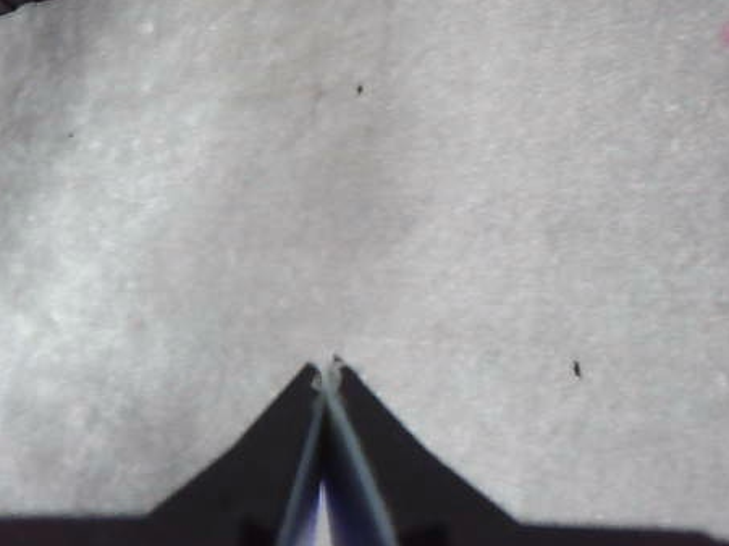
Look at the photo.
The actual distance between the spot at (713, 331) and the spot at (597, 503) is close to 72 millimeters.
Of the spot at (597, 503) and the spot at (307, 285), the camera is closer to the spot at (597, 503).
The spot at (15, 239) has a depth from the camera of 468 millimeters.
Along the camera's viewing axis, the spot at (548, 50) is 304 millimeters out.
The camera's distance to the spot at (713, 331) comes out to 255 millimeters.
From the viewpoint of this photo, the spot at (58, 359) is 422 millimeters away.
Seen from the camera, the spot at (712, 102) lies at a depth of 268 millimeters.
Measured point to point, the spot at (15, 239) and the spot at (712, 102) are 408 millimeters apart.
